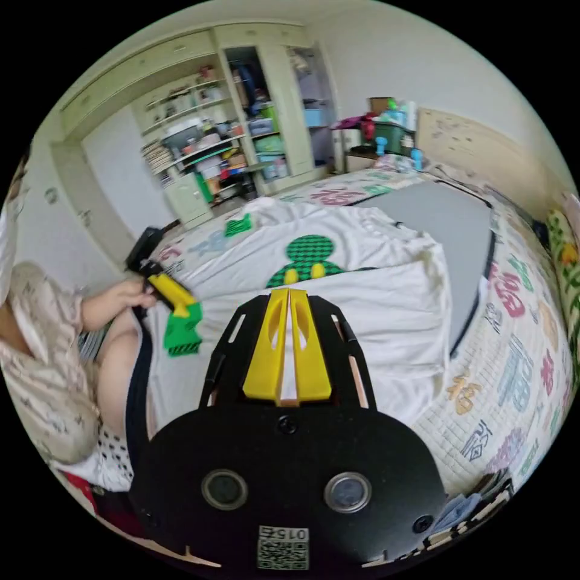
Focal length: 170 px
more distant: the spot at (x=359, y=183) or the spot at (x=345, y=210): spot at (x=359, y=183)
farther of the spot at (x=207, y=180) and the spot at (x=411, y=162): spot at (x=207, y=180)
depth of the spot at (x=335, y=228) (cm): 56.1
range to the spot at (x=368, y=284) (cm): 36.8
